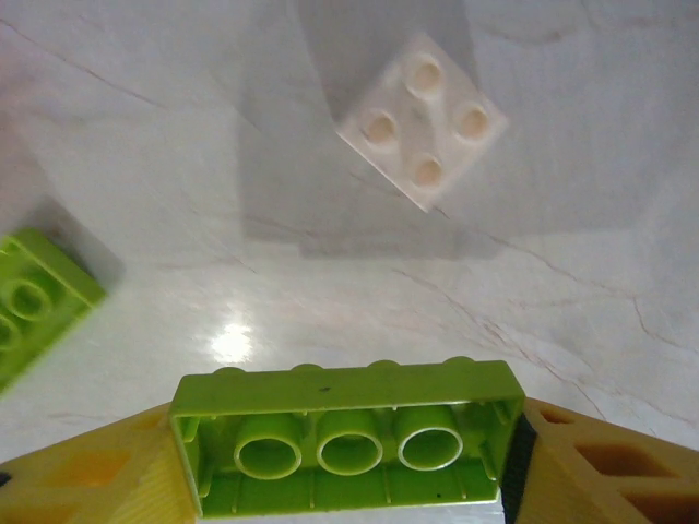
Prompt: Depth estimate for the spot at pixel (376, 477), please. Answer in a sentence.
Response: From the lens, the spot at pixel (376, 477) is about 9.1 cm away.

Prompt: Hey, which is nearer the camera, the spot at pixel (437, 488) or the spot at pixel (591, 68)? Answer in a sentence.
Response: From the camera's viewpoint, the closer of the spot at pixel (437, 488) and the spot at pixel (591, 68) is the spot at pixel (437, 488).

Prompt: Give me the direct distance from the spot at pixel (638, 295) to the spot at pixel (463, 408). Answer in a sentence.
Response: A straight line from the spot at pixel (638, 295) to the spot at pixel (463, 408) would be 9.9 cm long.

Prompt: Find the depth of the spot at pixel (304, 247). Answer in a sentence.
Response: The camera sees the spot at pixel (304, 247) at a depth of 13.8 cm.

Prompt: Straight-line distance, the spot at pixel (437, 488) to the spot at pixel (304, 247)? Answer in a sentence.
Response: Taking depth into account, the spot at pixel (437, 488) and the spot at pixel (304, 247) are 7.9 cm apart.

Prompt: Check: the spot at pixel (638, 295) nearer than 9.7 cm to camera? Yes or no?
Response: No

